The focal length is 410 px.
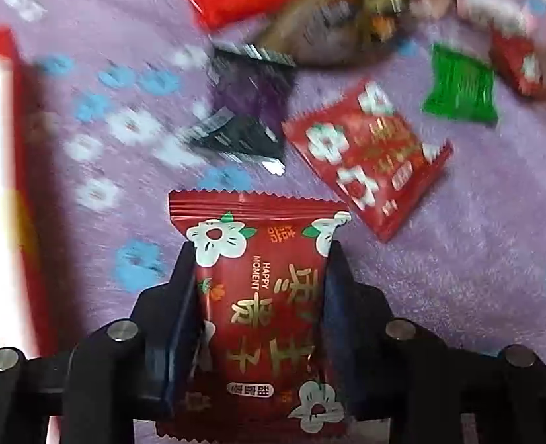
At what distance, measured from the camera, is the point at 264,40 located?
20.0 cm

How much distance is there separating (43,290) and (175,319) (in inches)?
3.67

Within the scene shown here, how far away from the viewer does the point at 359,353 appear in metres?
0.08

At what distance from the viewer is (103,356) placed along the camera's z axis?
72mm

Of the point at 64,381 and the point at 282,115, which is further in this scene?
the point at 282,115

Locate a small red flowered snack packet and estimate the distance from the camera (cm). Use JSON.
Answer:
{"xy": [264, 310], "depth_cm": 10.3}

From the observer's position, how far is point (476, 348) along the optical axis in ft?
0.50

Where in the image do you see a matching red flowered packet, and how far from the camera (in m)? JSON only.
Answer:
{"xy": [367, 157], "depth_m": 0.177}

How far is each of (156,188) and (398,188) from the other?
0.11 m

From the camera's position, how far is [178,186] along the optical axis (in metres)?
0.18

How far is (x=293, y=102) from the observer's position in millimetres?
207

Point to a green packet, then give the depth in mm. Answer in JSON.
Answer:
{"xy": [463, 85], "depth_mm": 201}

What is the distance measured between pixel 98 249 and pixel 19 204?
0.130 ft

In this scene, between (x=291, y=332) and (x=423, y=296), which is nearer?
(x=291, y=332)

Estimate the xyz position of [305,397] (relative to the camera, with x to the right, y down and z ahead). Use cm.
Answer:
(0.9, 4.8, 10.4)

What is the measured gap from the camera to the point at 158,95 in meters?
0.20

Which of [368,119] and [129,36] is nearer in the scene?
[368,119]

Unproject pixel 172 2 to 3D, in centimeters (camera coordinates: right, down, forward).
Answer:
(-6.8, -14.6, 24.0)

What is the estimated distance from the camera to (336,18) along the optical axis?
0.18 m

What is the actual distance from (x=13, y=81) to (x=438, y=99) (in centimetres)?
22.7
